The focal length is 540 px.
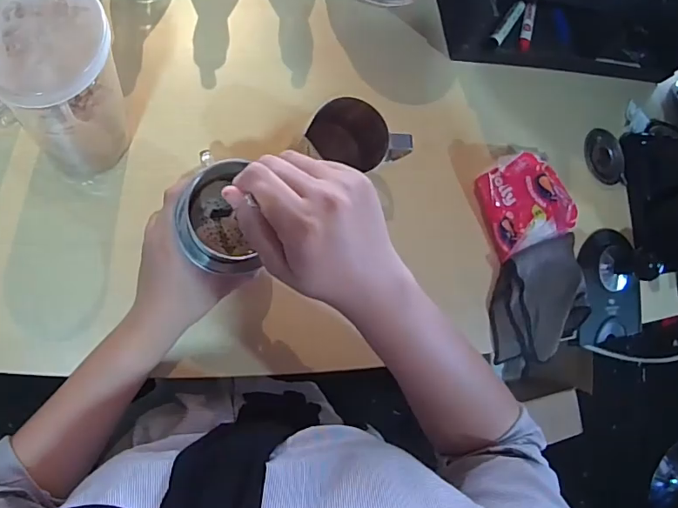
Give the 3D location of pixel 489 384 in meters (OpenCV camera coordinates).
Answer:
(0.127, 0.109, 0.423)

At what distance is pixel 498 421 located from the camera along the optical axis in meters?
0.422

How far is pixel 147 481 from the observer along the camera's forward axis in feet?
0.932

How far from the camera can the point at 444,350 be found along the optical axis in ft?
1.284

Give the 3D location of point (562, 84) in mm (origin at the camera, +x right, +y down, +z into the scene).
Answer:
(302, -210, 638)

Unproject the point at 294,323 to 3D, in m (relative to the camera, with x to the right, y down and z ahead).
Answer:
(-0.042, 0.067, 0.510)

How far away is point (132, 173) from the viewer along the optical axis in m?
0.478

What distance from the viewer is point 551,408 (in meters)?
1.482

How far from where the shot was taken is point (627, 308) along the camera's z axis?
25.04 inches

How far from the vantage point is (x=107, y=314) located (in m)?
0.457

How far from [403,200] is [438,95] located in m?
0.133

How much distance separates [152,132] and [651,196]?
62.5cm

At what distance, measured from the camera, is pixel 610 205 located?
0.650 metres

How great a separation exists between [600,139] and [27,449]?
0.740m

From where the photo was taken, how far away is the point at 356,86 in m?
0.554
